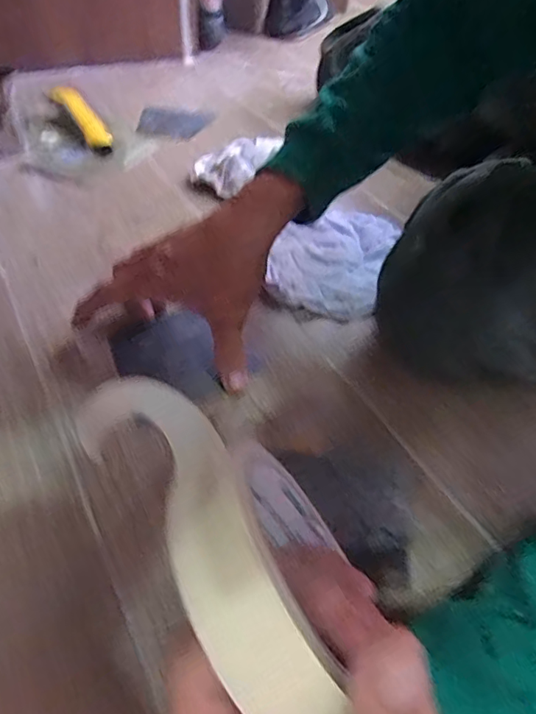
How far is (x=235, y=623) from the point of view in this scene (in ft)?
0.44

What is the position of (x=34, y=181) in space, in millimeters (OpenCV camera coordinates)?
(-269, -202, 602)

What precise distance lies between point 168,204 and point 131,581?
0.41m

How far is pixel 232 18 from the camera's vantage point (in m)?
1.01

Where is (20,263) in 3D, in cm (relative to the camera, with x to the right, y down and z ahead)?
(-23.4, -8.8, 49.5)

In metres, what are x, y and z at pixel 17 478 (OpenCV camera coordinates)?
(-0.159, 0.077, 0.332)

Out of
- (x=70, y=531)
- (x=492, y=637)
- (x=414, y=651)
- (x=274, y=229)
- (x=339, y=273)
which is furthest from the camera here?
(x=339, y=273)

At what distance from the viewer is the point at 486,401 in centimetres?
37.8

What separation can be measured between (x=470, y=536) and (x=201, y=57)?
94.2cm

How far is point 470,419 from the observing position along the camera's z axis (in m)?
0.37

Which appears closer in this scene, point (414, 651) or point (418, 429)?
point (414, 651)

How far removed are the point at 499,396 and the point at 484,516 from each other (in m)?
0.09

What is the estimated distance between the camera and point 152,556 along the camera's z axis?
0.968 ft

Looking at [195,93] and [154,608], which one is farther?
[195,93]

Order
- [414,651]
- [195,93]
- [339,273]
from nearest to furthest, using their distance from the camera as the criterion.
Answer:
[414,651], [339,273], [195,93]

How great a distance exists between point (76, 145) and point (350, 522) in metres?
0.59

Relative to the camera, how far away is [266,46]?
1019mm

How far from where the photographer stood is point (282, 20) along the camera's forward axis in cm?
107.3

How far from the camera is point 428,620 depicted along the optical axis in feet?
0.80

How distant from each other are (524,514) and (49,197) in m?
0.55

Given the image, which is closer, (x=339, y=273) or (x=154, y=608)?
(x=154, y=608)

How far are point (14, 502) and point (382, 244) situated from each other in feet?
1.27

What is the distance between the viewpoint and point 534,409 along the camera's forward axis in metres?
0.38
